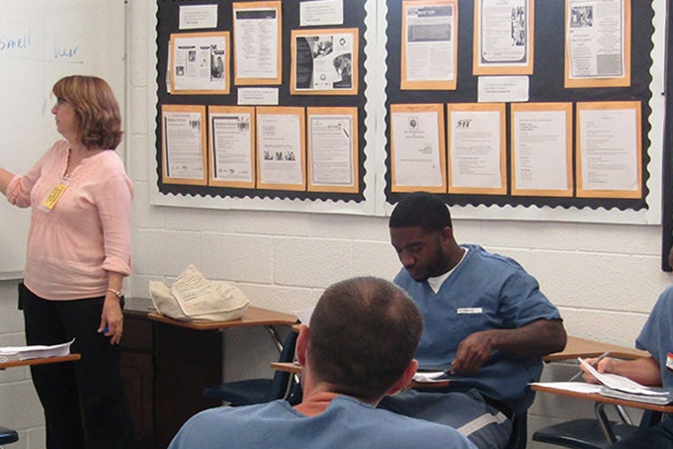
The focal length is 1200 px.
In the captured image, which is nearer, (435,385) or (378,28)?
(435,385)

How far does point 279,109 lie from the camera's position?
506 centimetres

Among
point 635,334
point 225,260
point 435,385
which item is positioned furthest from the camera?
point 225,260

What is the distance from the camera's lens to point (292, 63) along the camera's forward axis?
5.01 m

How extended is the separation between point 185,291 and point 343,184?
2.54 ft

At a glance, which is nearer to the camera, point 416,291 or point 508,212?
point 416,291

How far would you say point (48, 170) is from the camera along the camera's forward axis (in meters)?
4.61

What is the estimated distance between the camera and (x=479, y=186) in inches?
180

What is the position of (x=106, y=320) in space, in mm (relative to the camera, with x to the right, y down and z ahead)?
(-844, 354, 4392)

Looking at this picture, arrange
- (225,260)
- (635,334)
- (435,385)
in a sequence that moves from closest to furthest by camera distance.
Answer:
1. (435,385)
2. (635,334)
3. (225,260)

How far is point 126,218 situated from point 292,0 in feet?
3.95

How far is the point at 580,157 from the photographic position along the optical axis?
4.35m

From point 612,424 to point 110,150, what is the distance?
82.9 inches

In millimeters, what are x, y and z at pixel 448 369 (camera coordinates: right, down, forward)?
(340, 441, 3630)

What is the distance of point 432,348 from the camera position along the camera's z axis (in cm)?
369

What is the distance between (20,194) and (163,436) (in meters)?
1.17

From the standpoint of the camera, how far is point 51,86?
5.11 meters

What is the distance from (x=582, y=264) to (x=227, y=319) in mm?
1384

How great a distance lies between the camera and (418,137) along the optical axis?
184 inches

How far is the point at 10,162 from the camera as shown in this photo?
495 cm

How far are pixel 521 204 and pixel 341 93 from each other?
0.91m

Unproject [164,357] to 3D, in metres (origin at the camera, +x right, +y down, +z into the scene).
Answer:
(-0.72, 0.55, 4.98)

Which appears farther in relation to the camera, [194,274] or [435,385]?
[194,274]
